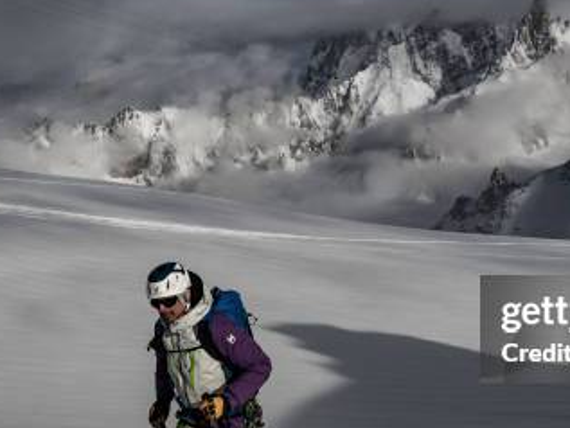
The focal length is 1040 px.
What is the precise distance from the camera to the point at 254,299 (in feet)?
92.1

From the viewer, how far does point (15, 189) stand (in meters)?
49.5

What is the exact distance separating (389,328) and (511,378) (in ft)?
15.7

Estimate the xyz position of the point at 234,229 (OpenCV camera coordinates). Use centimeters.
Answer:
(-202, 62, 4284)

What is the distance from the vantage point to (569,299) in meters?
30.5

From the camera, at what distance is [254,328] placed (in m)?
24.8

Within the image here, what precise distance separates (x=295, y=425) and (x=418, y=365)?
253 inches

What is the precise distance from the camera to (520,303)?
31.0m

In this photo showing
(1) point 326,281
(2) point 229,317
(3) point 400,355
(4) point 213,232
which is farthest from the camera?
(4) point 213,232

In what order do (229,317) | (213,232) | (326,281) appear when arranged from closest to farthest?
(229,317) → (326,281) → (213,232)

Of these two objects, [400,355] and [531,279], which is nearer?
[400,355]

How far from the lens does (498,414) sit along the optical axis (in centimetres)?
1835

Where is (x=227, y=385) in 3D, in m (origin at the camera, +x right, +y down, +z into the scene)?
(-0.36, 1.09, 6.68)

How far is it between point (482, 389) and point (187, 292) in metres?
15.4

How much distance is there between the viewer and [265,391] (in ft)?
65.9

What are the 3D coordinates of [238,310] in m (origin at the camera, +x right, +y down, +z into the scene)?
(-0.30, 0.62, 6.81)

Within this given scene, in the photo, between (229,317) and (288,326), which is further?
(288,326)

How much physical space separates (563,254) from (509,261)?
6.02 meters

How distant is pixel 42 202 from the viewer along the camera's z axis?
44.4 m

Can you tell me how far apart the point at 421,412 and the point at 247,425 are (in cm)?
1250

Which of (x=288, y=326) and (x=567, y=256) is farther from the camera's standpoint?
(x=567, y=256)

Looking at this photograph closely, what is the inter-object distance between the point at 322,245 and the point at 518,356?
617 inches

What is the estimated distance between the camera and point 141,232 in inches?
1434
